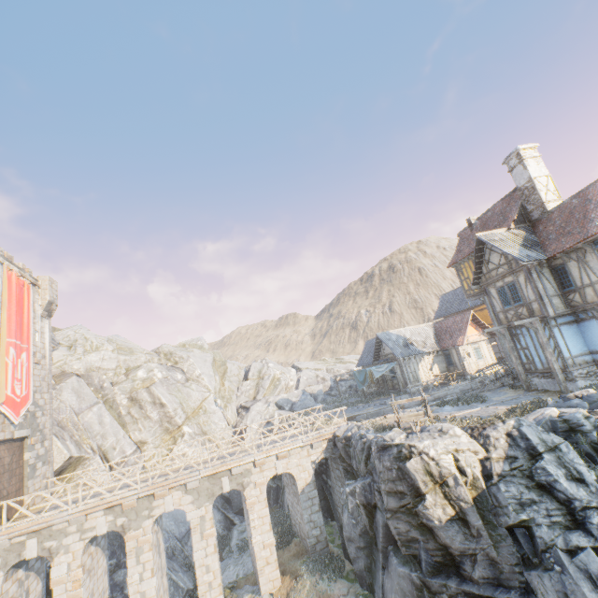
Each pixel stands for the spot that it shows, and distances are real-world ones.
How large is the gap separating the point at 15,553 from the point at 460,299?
40.8 metres

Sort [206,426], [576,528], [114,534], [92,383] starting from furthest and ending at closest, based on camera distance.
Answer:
[206,426] > [92,383] > [114,534] > [576,528]

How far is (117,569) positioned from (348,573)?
1448 centimetres

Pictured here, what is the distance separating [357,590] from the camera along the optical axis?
14281 mm

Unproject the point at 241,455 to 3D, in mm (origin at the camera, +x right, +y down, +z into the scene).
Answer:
(-3291, 8964, 17125)

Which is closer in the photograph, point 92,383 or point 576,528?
point 576,528

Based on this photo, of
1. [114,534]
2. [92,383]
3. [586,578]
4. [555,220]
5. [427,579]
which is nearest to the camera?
[586,578]

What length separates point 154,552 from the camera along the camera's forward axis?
15.4 meters

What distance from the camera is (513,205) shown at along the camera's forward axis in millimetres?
20250

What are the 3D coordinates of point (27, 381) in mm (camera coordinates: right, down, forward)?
(-16397, 4995, 18062)

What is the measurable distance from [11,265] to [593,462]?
97.8 feet

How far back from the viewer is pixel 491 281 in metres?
19.5

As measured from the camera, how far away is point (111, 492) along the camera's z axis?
1628 centimetres

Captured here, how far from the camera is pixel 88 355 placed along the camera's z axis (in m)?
29.9

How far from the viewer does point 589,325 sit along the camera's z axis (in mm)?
15797

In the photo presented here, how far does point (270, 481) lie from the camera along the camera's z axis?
28.2 m

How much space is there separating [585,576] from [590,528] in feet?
4.09

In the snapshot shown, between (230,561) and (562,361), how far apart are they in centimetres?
2486

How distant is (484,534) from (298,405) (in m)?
25.8

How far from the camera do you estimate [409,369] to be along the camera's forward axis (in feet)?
98.0

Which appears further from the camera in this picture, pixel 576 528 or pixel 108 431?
pixel 108 431

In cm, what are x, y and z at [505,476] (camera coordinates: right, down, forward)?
(718, 618, 1038)

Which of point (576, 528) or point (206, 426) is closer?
point (576, 528)
